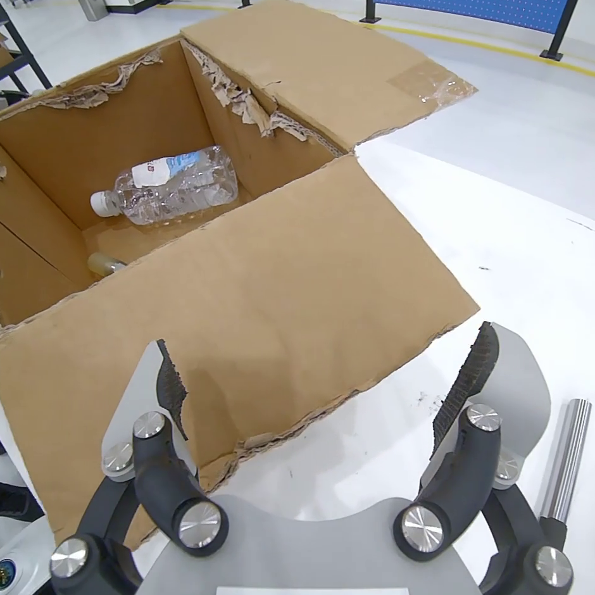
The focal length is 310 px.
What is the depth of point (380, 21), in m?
2.28
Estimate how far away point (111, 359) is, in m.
0.16
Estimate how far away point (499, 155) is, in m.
1.37
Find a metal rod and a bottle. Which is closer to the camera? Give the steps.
Metal rod: at (564, 461), depth ≈ 23.5 cm
Bottle: at (170, 185), depth ≈ 35.3 cm
Comparison: 23.5 < 35.3
Closer: metal rod
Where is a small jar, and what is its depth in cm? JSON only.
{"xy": [102, 263], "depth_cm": 36.4}
